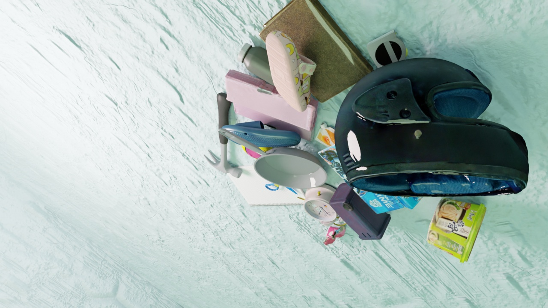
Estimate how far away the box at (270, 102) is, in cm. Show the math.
Edges: (225, 88), (315, 121)
Physical span across the line of sight ≈ 23.5 cm
Span in the image = √((315 - 225)² + (121 - 88)²) = 96 px
Focal length ≈ 390 px
Depth = focal length · physical span / span in the image = 390 · 23.5 / 96 = 95.5 cm
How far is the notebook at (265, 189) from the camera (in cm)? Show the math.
Edges: (227, 174), (291, 205)
Physical span across the line of sight ≈ 22.3 cm
Span in the image = √((291 - 227)² + (205 - 174)²) = 71 px
Depth = focal length · physical span / span in the image = 390 · 22.3 / 71 = 122.5 cm
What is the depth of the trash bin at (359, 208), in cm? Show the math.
Edges: (332, 195), (384, 233)
Physical span across the line of sight ≈ 17.4 cm
Span in the image = √((384 - 332)² + (233 - 195)²) = 64 px
Depth = focal length · physical span / span in the image = 390 · 17.4 / 64 = 106.0 cm
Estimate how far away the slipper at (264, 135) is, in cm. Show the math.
Edges: (229, 124), (295, 145)
Physical span across the line of sight ≈ 17.9 cm
Span in the image = √((295 - 229)² + (145 - 124)²) = 69 px
Depth = focal length · physical span / span in the image = 390 · 17.9 / 69 = 101.2 cm
